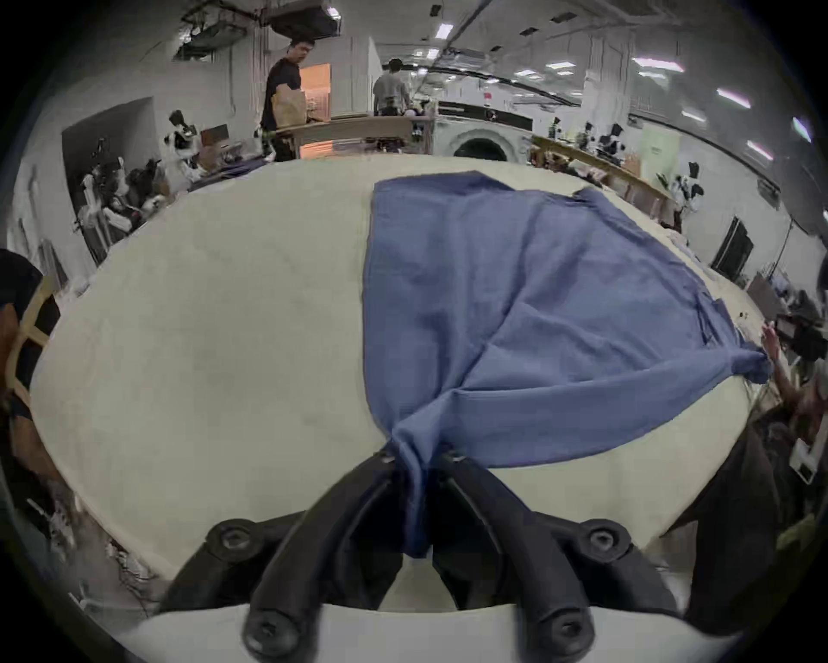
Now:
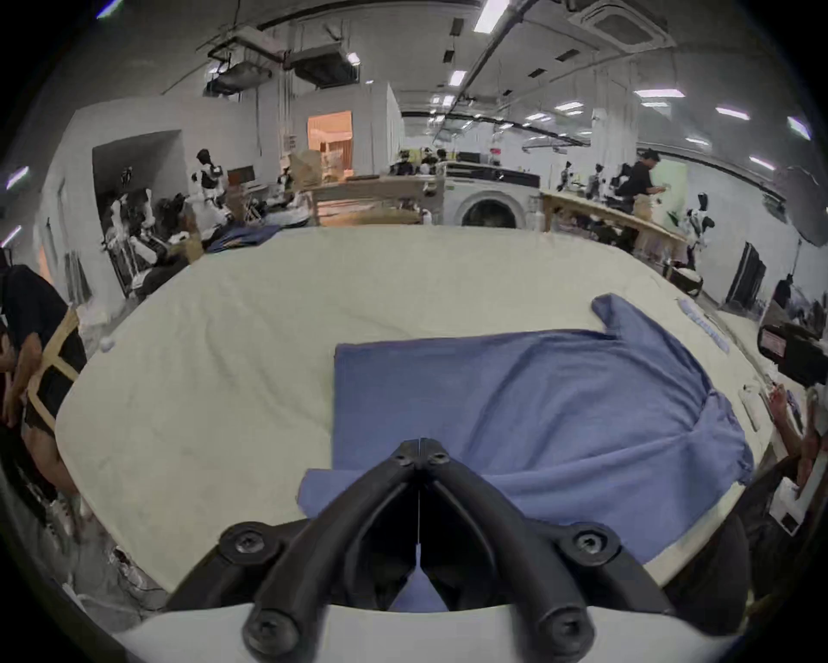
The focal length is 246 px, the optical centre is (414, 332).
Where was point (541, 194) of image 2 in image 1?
[533, 136]
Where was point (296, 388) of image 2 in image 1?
[309, 248]
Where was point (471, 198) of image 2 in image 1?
[462, 136]
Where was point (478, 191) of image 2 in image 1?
[469, 130]
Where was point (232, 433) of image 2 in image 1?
[225, 299]
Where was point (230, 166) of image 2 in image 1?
[203, 126]
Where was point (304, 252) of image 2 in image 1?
[296, 171]
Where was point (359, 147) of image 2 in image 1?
[337, 102]
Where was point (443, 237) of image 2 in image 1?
[435, 163]
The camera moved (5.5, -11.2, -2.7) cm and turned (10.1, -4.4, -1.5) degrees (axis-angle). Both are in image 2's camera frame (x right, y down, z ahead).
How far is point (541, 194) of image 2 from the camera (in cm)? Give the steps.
Match in image 1: (533, 136)
Lens distortion: too large to triangulate
Depth ≈ 120.3 cm
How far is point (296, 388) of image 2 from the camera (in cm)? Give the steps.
Match in image 1: (309, 248)
Lens distortion: too large to triangulate
Depth ≈ 26.7 cm
